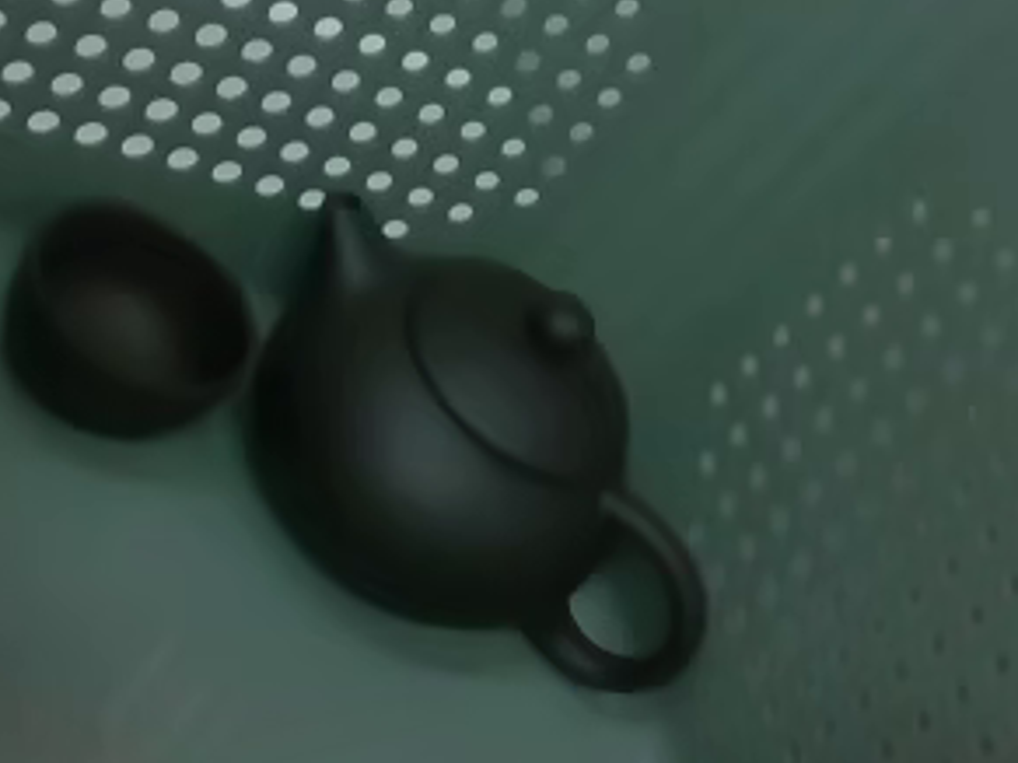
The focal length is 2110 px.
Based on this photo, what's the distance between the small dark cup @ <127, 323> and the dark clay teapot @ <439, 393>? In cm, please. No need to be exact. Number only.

6

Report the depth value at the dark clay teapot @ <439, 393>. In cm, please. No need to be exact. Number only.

40

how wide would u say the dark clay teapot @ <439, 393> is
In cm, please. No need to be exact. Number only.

9

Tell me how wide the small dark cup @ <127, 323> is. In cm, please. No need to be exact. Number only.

5

